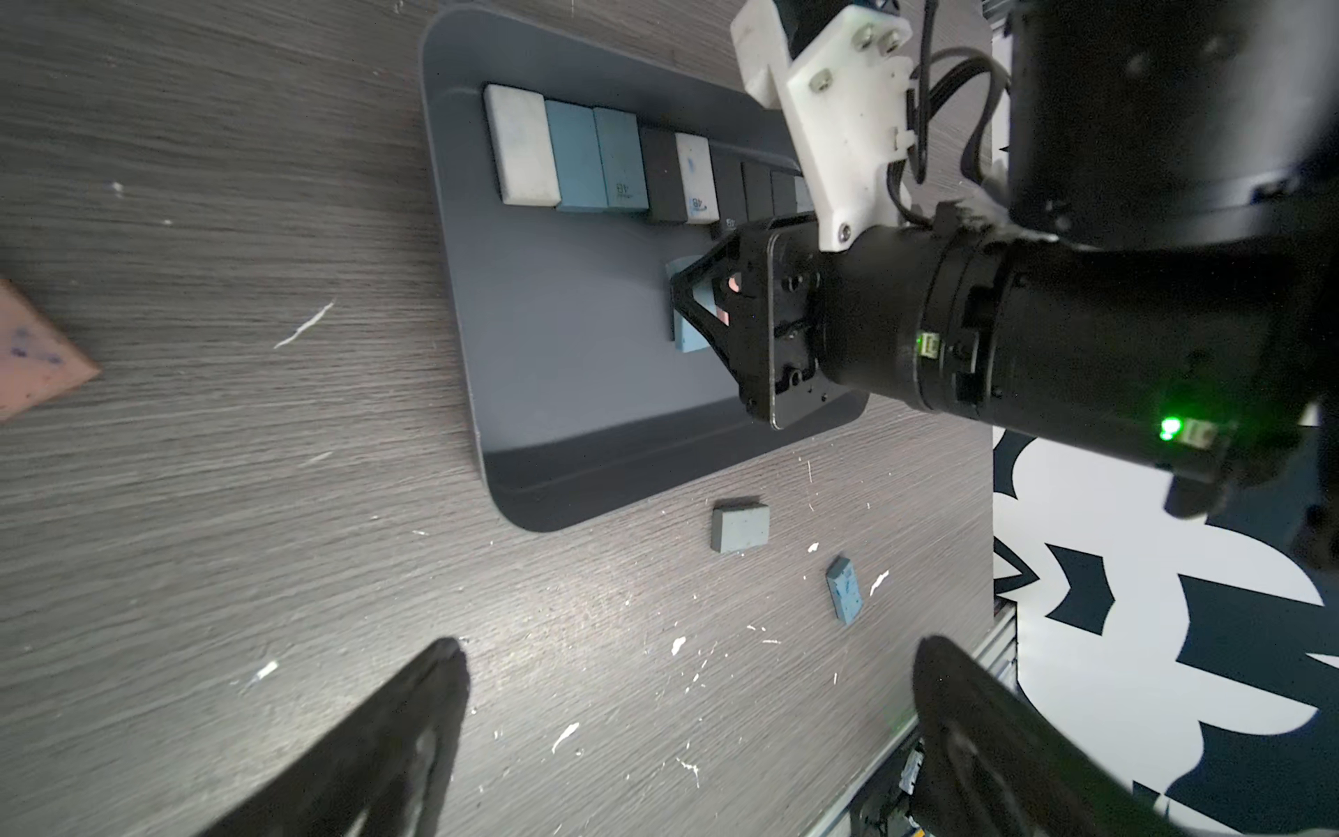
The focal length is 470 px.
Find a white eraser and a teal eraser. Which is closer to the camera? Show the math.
White eraser: at (518, 120), depth ≈ 20.3 cm
Teal eraser: at (844, 588), depth ≈ 38.1 cm
Compare the depths: 20.3 < 38.1
Closer: white eraser
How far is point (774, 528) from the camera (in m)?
0.339
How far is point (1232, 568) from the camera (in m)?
0.506
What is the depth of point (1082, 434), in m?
0.118
